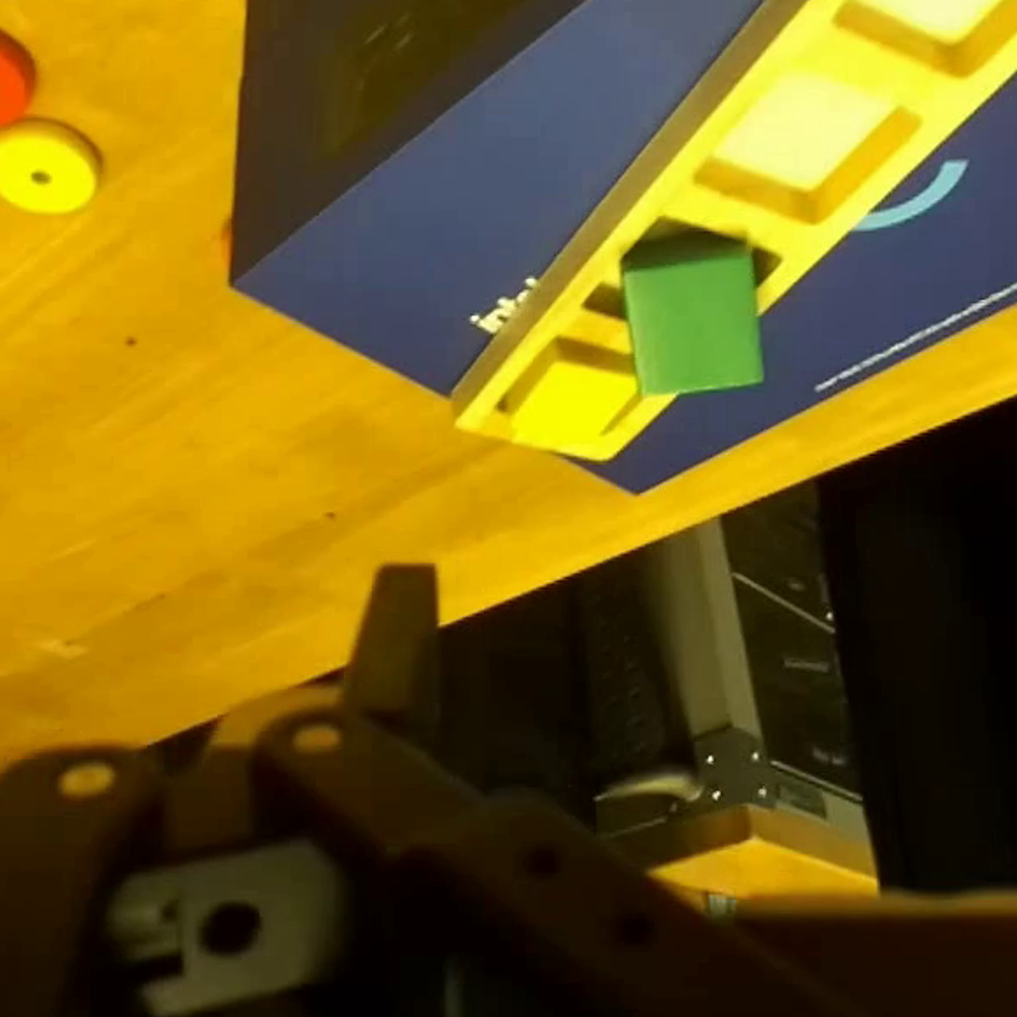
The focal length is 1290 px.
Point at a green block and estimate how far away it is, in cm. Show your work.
Location: (693, 316)
Edge pixels: (689, 229), (694, 394)
Size in pixels = sqrt((694 - 689)^2 + (394 - 229)^2) = 165 px
Actual size: about 4.1 cm
Distance = focal length * actual size / size in pixels = 1290 * 4.1 / 165 = 32.1 cm
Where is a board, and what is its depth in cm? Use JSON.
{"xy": [802, 137], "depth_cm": 29.6}
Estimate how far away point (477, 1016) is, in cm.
9.9
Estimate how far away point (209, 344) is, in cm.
55.3
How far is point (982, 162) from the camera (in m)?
0.320
